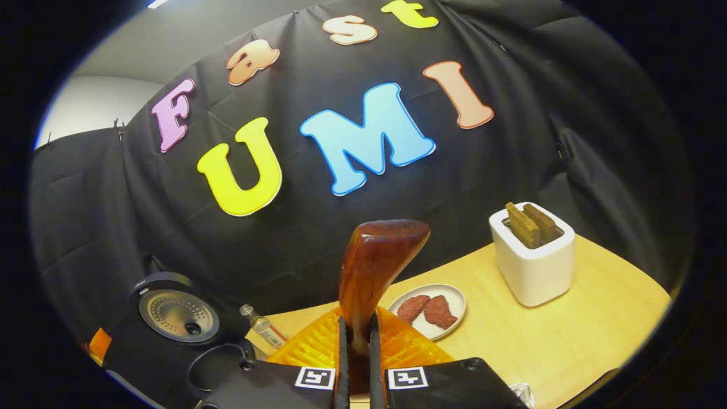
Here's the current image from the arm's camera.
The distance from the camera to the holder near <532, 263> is 283 millimetres.
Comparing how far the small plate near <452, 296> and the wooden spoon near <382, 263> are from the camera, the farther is the small plate.
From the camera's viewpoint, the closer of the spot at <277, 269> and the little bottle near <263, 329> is the little bottle near <263, 329>.
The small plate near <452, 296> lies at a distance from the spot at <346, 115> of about 683 millimetres.
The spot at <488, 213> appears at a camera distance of 741 millimetres.
